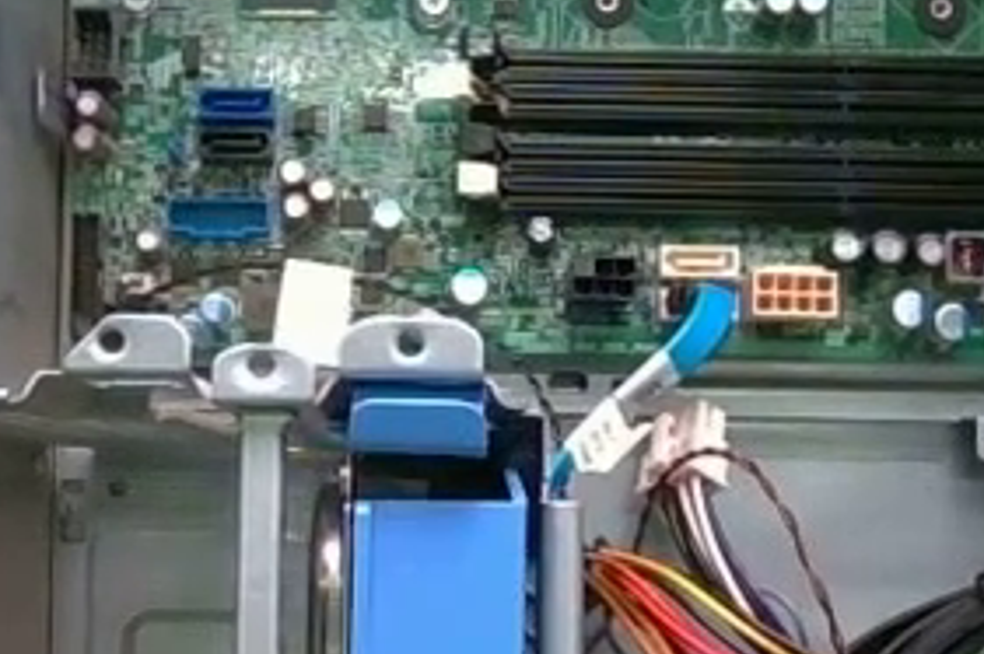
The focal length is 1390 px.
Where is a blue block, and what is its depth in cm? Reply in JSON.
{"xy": [435, 641], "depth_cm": 16.8}
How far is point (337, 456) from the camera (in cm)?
17.8
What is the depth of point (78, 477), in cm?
32.2
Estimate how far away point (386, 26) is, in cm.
31.4
